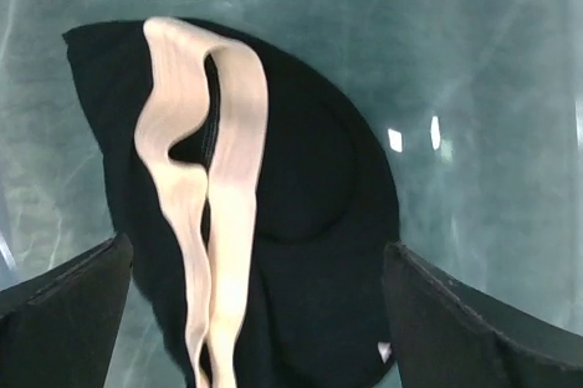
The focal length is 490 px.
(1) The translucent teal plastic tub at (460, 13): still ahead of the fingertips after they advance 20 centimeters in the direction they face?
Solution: No
